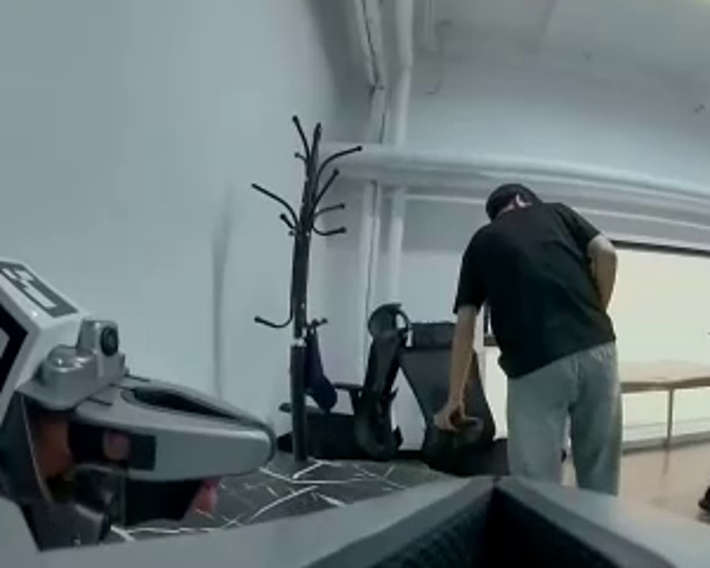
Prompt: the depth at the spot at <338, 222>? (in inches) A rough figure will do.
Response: Maybe 101 inches.

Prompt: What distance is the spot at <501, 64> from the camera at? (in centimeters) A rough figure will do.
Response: 245 centimeters from the camera.

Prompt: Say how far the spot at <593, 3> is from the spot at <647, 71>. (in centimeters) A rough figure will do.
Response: Looks like 91 centimeters.

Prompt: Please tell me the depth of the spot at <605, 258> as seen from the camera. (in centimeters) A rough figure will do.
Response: It's about 93 centimeters away.

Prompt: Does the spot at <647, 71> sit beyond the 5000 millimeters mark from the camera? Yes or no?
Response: no

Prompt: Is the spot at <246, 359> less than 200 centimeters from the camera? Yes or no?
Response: yes

